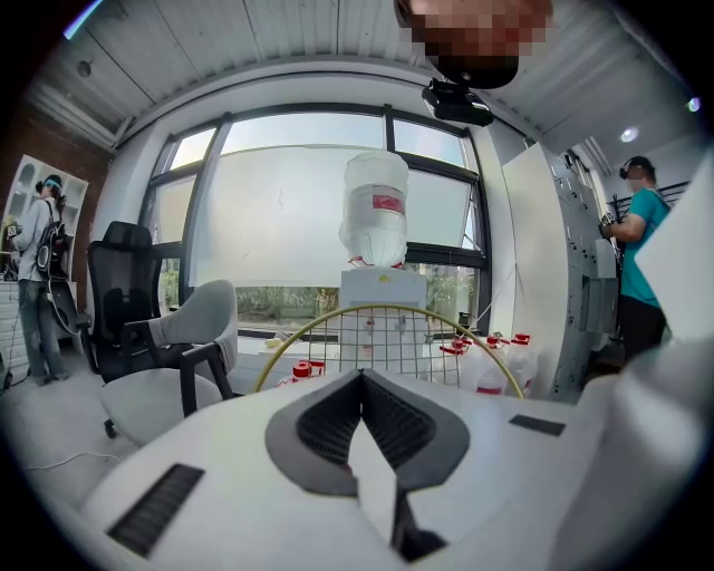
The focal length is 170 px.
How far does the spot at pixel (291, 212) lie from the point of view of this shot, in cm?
117.6cm
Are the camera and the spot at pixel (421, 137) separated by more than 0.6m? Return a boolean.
true
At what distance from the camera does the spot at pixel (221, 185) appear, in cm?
110.6cm
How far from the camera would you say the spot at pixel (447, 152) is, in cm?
131.5cm
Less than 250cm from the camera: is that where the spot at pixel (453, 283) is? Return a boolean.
true
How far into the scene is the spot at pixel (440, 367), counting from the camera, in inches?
28.9in
